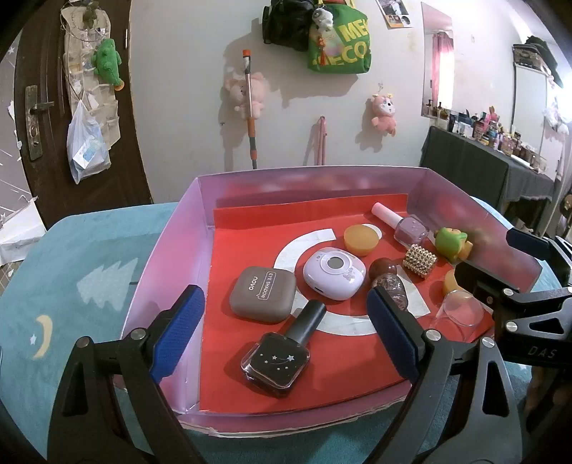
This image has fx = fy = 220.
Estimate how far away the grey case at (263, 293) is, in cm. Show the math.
Physical size ≈ 4.7 cm
Edge pixels: (234, 287), (293, 299)
Size in pixels = √((293 − 234)² + (299 − 287)²) = 60 px
Distance from the camera = focal length × physical size ÷ size in pixels = 220 × 4.7 ÷ 60 = 17.2 cm
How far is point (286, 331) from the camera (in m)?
0.136
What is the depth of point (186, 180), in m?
1.216
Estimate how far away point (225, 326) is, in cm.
15.5
